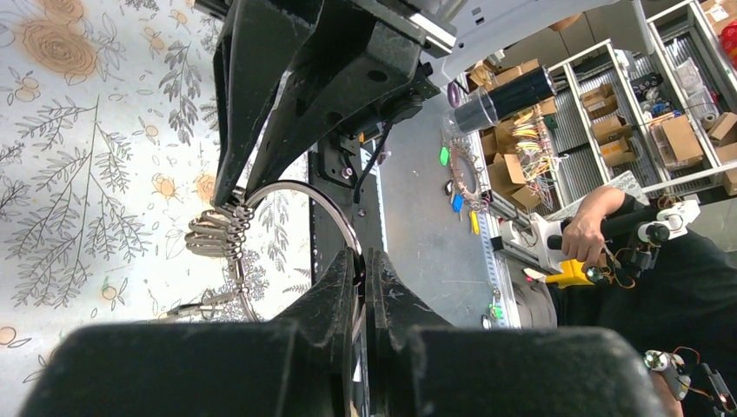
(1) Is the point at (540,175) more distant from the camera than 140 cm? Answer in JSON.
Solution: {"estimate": true}
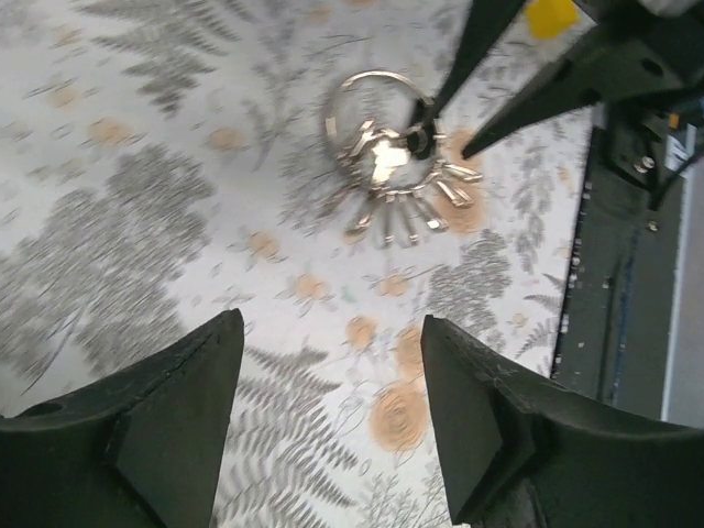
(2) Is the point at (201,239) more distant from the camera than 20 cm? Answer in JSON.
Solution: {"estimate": true}
